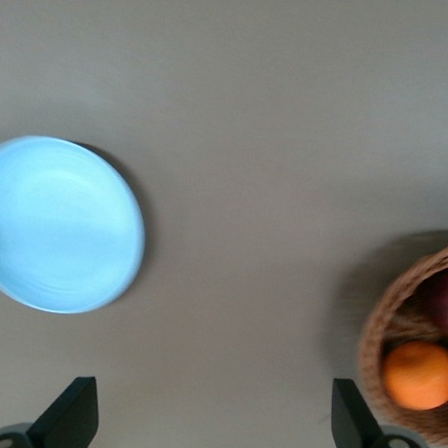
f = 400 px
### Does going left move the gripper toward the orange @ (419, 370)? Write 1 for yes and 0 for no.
0

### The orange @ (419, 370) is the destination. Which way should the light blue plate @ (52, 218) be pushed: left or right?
Right

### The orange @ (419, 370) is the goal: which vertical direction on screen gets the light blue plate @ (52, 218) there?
Down

